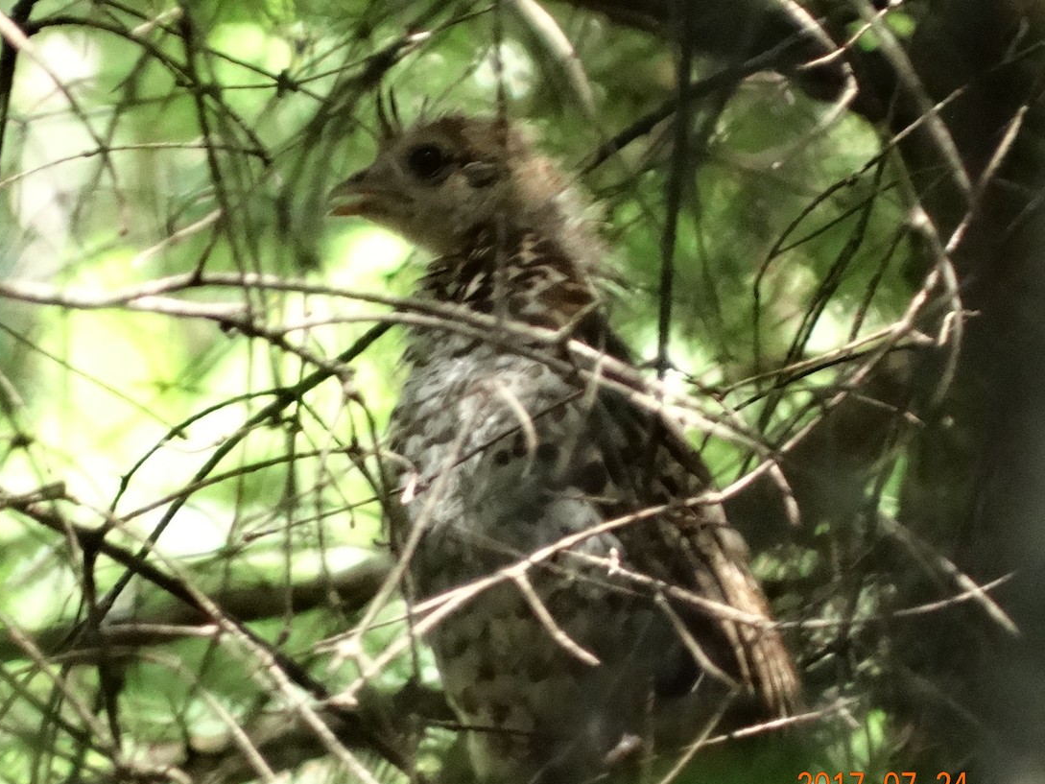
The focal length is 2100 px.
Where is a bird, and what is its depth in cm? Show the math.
Location: (549, 480)
Edges: (434, 117), (635, 773)
Span in the image = sqrt((635 - 434)^2 + (773 - 117)^2) = 686 px
Actual span: about 16.0 cm
Distance = focal length * actual span / span in the image = 2100 * 16.0 / 686 = 49.0 cm
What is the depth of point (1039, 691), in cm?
36.5
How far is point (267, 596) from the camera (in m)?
0.501
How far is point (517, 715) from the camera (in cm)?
51.1
